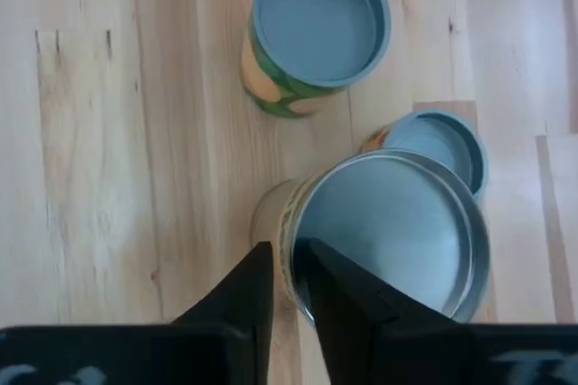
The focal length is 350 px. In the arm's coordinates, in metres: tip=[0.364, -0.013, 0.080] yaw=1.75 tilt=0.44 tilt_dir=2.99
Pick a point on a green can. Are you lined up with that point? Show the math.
Green can: pixel (316, 41)
Going straight down, the gripper lands at: (289, 257)
Gap right in the picture ≈ 0.023 m
Gap up in the picture ≈ 0.091 m
Picture right, in the arm's axes = (cos(yaw), sin(yaw)) = (cos(1.75), sin(1.75)) = (-0.178, 0.984)
Picture up, in the arm's axes = (-sin(yaw), cos(yaw)) = (-0.984, -0.178)
Move = gap right · picture right + gap up · picture up = 0.023 · (-0.178, 0.984) + 0.091 · (-0.984, -0.178) = (-0.094, 0.006) m
Target = tip + move = (0.364, -0.013) + (-0.094, 0.006) = (0.270, -0.007) m
Length of the move = √((-0.094)² + 0.006²) = 0.094 m
Lined up (within 0.02 m)? 0.094 ≥ 0.02, so no
